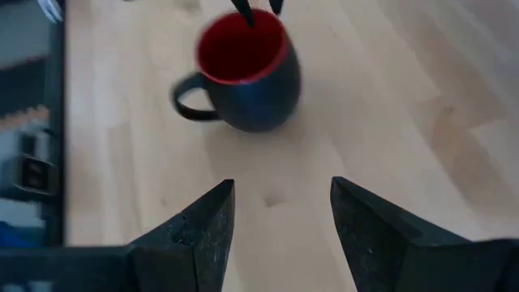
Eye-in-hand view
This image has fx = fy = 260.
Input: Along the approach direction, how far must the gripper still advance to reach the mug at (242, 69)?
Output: 201 mm
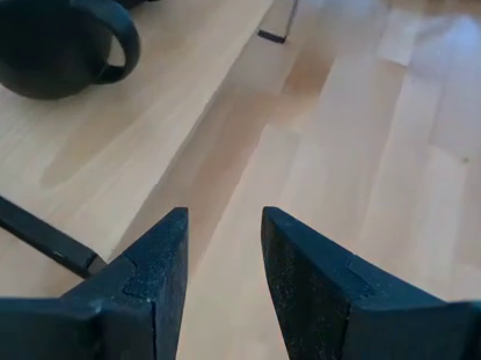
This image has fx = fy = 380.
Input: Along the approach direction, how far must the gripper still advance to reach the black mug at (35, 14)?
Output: 136 mm
